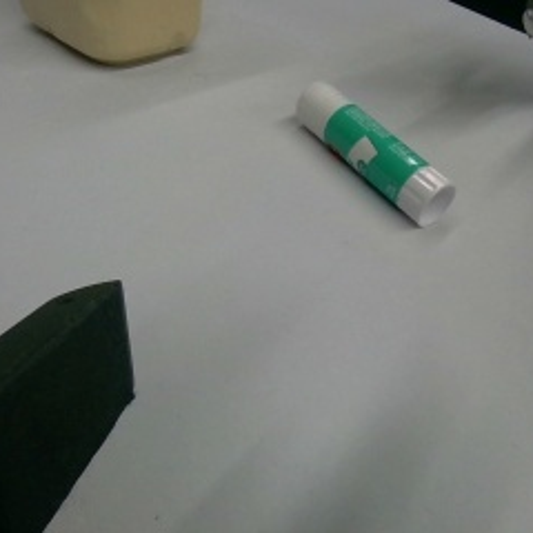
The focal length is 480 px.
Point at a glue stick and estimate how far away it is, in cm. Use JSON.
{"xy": [378, 152], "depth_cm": 23.1}
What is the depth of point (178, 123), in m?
0.249
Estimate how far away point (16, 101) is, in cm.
23.1
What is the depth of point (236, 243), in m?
0.198
